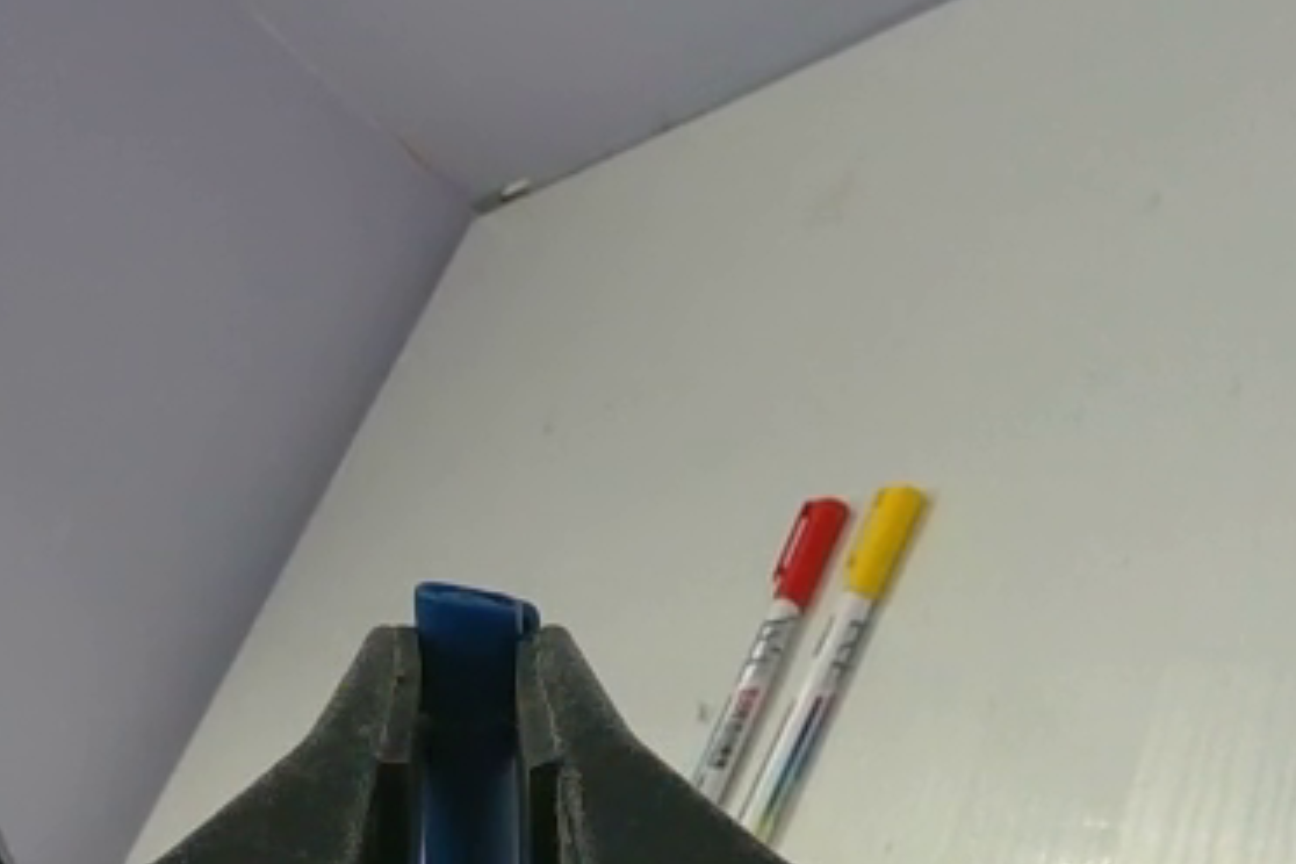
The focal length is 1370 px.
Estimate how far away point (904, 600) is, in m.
0.428
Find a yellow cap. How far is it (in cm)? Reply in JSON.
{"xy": [897, 510], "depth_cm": 44.3}
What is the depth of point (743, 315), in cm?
60.1
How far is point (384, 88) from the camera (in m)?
0.921
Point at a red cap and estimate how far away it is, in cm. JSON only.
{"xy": [820, 527], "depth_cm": 46.6}
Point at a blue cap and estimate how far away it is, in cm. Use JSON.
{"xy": [472, 632], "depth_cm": 14.2}
